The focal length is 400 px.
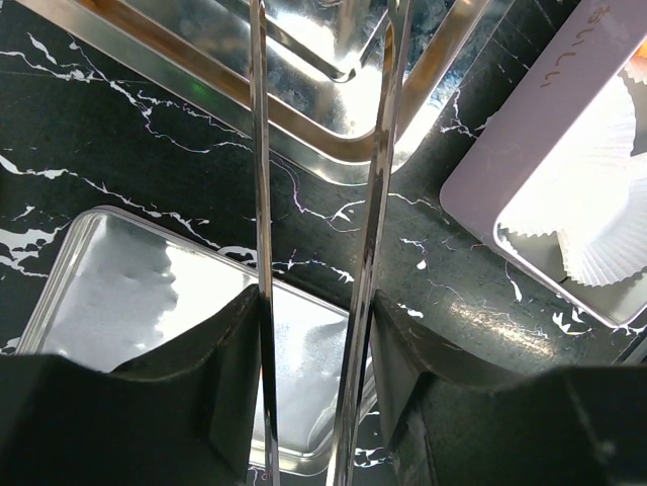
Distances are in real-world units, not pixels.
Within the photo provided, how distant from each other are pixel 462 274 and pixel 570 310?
0.311ft

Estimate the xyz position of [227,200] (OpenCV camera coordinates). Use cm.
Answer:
(-4.7, -2.2, 19.1)

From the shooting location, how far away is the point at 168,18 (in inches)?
6.17

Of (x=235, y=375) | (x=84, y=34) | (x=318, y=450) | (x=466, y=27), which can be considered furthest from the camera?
(x=318, y=450)

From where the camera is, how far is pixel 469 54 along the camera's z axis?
0.574 feet

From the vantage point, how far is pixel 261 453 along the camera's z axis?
0.846 feet

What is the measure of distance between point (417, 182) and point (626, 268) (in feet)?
0.422

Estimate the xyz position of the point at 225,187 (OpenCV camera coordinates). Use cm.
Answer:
(-4.7, -2.8, 18.8)

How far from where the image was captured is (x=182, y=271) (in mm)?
198

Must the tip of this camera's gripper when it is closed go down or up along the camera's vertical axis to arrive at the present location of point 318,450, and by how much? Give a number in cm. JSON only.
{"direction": "down", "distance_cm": 11.9}

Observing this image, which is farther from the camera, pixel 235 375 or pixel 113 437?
pixel 235 375

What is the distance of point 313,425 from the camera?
0.259 m

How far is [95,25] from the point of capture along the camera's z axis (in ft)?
0.475

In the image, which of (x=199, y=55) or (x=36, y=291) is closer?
(x=199, y=55)

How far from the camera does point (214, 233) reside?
0.196 metres

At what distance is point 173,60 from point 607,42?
177mm

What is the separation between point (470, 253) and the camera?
0.761ft

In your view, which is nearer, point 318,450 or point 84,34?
point 84,34

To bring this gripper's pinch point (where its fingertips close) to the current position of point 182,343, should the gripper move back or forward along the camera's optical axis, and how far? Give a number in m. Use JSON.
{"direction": "back", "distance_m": 0.059}

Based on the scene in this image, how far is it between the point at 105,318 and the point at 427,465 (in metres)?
0.183

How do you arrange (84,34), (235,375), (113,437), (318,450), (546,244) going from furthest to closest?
(318,450) → (546,244) → (84,34) → (235,375) → (113,437)

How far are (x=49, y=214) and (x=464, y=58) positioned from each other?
20.0 cm

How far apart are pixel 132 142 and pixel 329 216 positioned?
0.097 metres

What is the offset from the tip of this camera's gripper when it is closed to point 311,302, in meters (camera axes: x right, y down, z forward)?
(-0.005, 0.011, 0.070)

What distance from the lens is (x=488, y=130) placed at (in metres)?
0.199

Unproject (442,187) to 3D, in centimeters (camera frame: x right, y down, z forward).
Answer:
(6.3, -3.1, 21.0)

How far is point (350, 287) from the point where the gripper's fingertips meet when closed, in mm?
77
